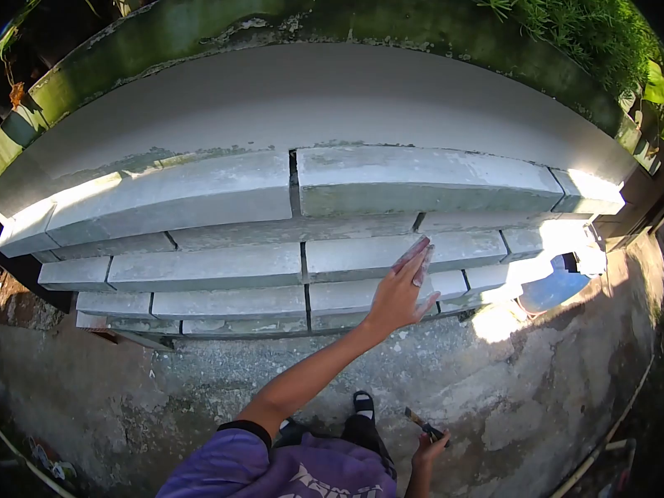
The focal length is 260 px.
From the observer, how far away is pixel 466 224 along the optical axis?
2.097 ft

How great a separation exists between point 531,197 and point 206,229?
2.332ft

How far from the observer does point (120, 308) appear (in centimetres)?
72.7

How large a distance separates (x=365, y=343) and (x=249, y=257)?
0.34 meters

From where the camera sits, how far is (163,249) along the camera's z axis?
571mm

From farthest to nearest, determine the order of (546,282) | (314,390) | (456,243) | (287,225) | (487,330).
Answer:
(487,330)
(546,282)
(456,243)
(287,225)
(314,390)

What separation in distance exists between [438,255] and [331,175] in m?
0.39

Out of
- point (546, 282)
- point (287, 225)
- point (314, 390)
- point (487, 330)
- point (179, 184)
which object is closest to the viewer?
point (179, 184)

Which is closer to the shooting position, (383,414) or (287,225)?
(287,225)

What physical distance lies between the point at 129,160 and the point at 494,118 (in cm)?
76.5

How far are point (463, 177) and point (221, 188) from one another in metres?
0.39

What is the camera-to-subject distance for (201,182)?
34.6 cm

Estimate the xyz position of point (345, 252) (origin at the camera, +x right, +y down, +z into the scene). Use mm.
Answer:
(33, 8, 611)

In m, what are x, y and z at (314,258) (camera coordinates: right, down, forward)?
(-0.042, 0.021, 0.598)

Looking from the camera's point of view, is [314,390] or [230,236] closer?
[314,390]

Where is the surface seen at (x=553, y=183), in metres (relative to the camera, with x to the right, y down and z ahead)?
(0.516, -0.153, 0.409)

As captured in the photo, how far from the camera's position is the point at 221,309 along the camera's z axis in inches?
31.31

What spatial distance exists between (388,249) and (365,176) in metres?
0.30

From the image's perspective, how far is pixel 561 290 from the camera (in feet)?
3.71

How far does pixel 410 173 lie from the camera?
370 mm

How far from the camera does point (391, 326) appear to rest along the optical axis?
0.42 metres

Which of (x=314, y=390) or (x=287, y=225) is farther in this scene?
(x=287, y=225)

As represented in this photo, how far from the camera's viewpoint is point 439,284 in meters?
0.89
